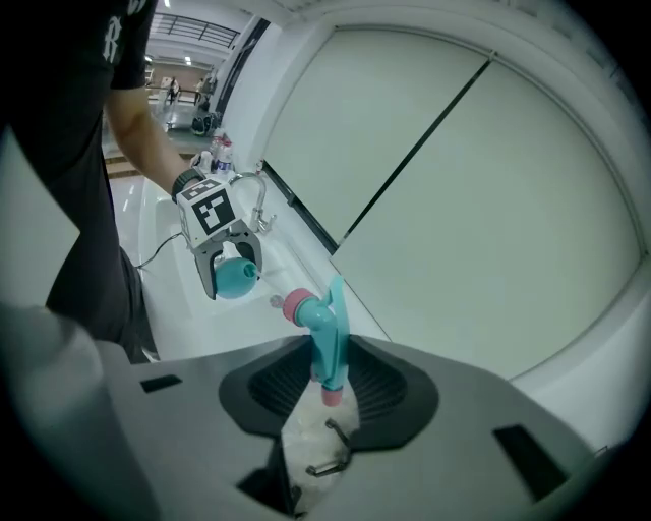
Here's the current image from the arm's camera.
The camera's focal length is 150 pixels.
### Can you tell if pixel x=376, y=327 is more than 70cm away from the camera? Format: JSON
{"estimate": true}

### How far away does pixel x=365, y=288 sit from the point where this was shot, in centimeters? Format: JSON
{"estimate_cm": 132.5}

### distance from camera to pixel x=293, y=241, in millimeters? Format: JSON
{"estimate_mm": 1495}

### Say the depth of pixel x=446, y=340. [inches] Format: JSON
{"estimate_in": 36.0}

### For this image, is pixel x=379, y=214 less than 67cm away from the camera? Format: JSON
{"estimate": false}

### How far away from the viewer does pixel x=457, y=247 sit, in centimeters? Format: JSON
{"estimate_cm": 80.2}

